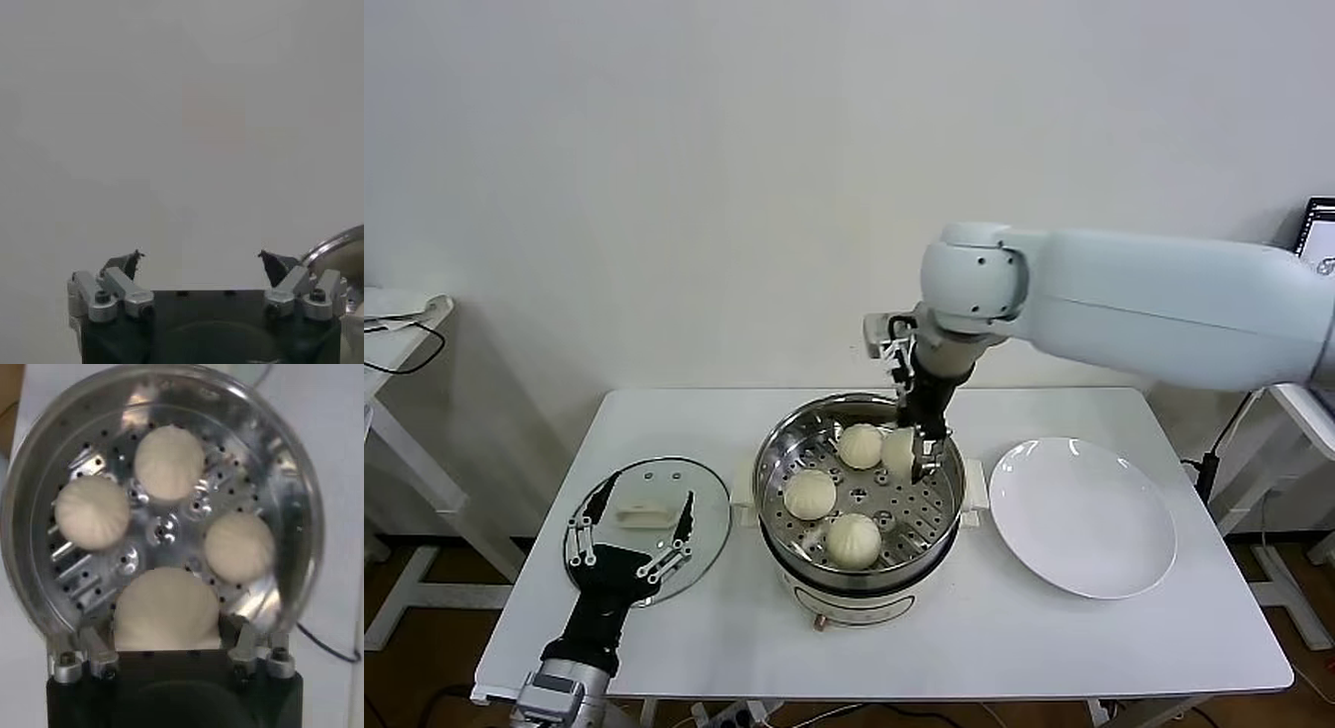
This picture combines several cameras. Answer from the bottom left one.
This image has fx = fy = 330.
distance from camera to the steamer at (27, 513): 32.6 centimeters
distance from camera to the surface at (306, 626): 54.9 centimeters
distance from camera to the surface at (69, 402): 29.3 centimeters
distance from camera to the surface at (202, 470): 34.9 centimeters
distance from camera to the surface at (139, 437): 36.9 centimeters
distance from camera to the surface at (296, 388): 57.5 centimeters
